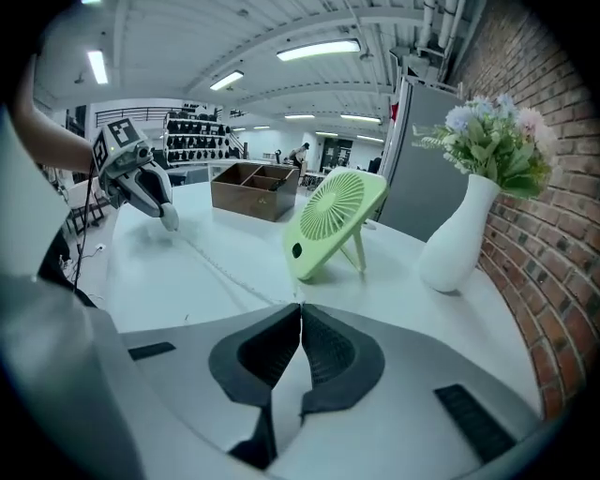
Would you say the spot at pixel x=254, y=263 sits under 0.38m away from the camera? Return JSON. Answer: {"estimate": true}
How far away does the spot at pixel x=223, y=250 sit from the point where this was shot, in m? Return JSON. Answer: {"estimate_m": 0.213}
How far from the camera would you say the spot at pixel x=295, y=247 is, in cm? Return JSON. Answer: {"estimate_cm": 21.0}
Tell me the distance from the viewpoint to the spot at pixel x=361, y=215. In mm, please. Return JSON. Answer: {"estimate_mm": 145}
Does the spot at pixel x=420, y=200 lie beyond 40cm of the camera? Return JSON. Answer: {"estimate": true}
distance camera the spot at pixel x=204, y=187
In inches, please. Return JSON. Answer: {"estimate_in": 20.6}
